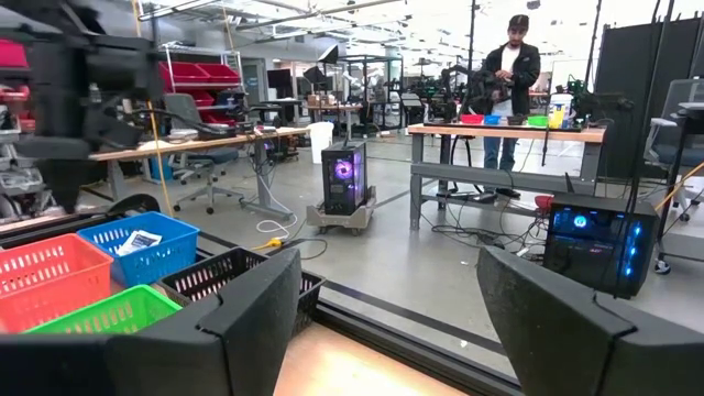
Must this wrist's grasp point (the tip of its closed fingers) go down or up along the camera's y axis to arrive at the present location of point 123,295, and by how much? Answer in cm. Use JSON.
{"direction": "down", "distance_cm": 7.9}

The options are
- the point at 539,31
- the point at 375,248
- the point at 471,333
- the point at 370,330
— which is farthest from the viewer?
the point at 539,31

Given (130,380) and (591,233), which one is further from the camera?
(591,233)

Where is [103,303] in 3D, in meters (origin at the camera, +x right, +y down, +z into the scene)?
(-0.245, 0.101, 0.345)

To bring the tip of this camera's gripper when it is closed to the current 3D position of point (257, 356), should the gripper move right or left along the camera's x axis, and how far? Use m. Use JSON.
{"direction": "left", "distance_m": 0.030}

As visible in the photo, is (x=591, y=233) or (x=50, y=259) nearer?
(x=50, y=259)

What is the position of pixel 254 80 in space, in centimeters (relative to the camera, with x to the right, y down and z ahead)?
(-119.7, -143.3, 428.4)

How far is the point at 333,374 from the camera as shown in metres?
0.321

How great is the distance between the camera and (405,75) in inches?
184.47

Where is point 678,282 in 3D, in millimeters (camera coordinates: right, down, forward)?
(1679, 428, 1825)

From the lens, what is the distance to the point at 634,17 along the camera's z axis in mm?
2646

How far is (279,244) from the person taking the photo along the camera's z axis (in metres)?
2.328

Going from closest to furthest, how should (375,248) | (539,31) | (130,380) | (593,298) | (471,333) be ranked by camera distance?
(130,380) → (593,298) → (471,333) → (375,248) → (539,31)

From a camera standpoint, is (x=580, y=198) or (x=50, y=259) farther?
(x=580, y=198)

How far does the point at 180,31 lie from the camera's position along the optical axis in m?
3.839

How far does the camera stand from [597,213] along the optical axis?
1.710m

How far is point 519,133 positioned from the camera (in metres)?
1.673

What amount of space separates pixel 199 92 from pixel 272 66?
1291mm

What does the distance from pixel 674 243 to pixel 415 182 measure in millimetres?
1506

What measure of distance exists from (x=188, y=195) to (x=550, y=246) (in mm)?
2865

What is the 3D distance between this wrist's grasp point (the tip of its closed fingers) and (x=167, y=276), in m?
0.366

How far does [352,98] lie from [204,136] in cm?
265.8

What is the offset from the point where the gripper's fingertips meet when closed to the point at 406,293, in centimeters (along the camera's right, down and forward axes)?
(25.1, 44.7, 166.0)

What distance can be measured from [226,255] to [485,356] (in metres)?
1.221

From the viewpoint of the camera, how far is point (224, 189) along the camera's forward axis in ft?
10.588

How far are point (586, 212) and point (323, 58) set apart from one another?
352.5 centimetres

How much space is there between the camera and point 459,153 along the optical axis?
107.32 inches
